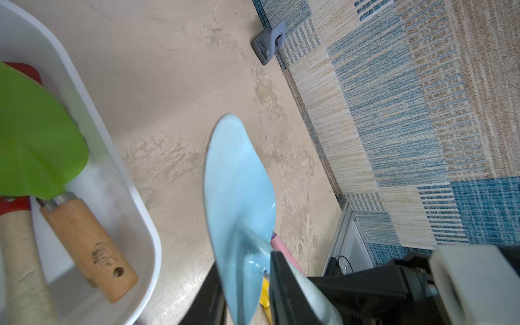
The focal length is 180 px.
Input: What depth does the camera see the wooden handle at? Answer in centimeters.
Output: 13.7
Input: How far is the wooden handle at (x=90, y=245) from the green-bladed trowel at (x=36, y=135)? Answer in centimeters.
Output: 10.0
Input: At what distance from the camera does the green-bladed trowel appear? Answer in centimeters.
Output: 15.1
